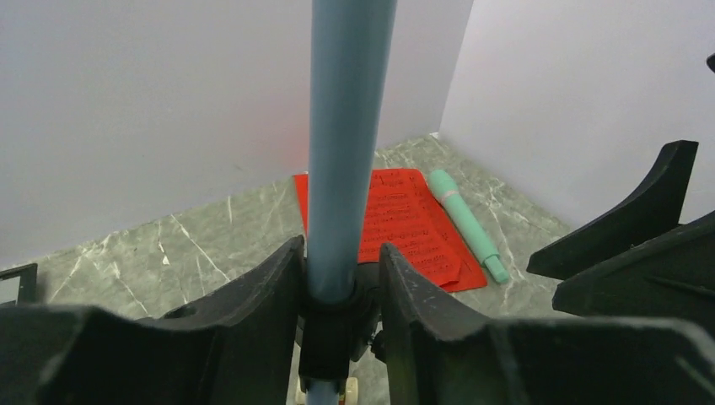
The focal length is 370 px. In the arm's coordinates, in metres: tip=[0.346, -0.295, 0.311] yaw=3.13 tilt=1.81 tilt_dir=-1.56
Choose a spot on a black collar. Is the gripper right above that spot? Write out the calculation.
Black collar: pixel (329, 308)
Going straight down, the gripper lands: below the picture
Gap right in the picture ≈ -0.003 m
Gap up in the picture ≈ -0.026 m (measured parallel to the ground, though from here the point appears above the landing spot)
Picture right, in the arm's axes = (cos(yaw), sin(yaw)) = (cos(3.13), sin(3.13)) = (-1.000, 0.012)
Picture up, in the arm's axes = (-sin(yaw), cos(yaw)) = (-0.012, -1.000)
Move = gap right × picture right + gap up × picture up = -0.003 × (-1.000, 0.012) + (-0.026) × (-0.012, -1.000) = (0.003, 0.026) m
Goal = tip + move = (0.346, -0.295) + (0.003, 0.026) = (0.349, -0.269) m
Length of the move = √(0.003² + 0.026²) = 0.026 m
Lined up (within 0.02 m)? 0.026 ≥ 0.02, so no
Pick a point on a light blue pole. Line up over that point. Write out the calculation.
Light blue pole: pixel (347, 126)
Going straight down, the gripper lands: below the picture
Gap right in the picture ≈ -0.003 m
Gap up in the picture ≈ -0.022 m (measured parallel to the ground, though from here the point appears above the landing spot)
Picture right, in the arm's axes = (cos(yaw), sin(yaw)) = (cos(3.13), sin(3.13)) = (-1.000, 0.012)
Picture up, in the arm's axes = (-sin(yaw), cos(yaw)) = (-0.012, -1.000)
Move = gap right × picture right + gap up × picture up = -0.003 × (-1.000, 0.012) + (-0.022) × (-0.012, -1.000) = (0.003, 0.022) m
Goal = tip + move = (0.346, -0.295) + (0.003, 0.022) = (0.349, -0.273) m
Length of the move = √(0.003² + 0.022²) = 0.022 m
Lined up before the move (within 0.02 m)? 0.022 ≥ 0.02, so no
